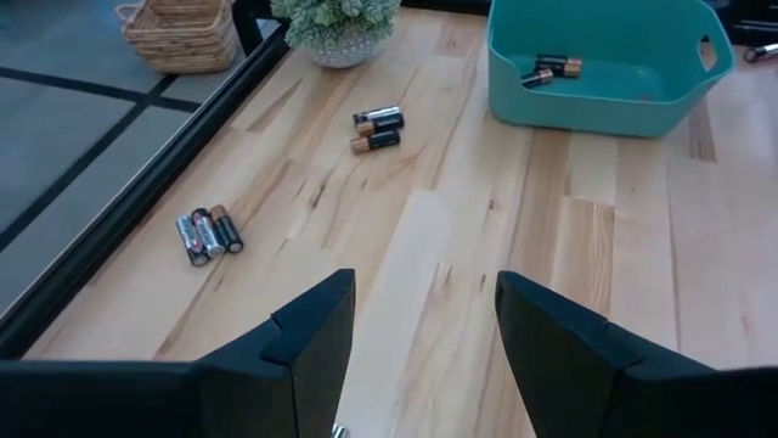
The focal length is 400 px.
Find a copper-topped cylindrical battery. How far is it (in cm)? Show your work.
Pixel: (384, 139)
Opposite edges: (352, 147), (399, 135)
Span in the image = √((399 − 352)² + (147 − 135)²) = 49 px
True span ≈ 4.8 cm
Distance from the camera = focal length × true span ÷ span in the image = 400 × 4.8 ÷ 49 = 39.2 cm
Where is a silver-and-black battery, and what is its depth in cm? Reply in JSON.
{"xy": [187, 231], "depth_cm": 33.2}
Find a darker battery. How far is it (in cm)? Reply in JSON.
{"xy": [227, 235], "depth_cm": 32.9}
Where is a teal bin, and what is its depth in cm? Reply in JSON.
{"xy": [633, 38], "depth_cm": 42.6}
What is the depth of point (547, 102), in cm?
36.5
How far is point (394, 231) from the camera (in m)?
0.34
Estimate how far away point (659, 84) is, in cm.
42.1
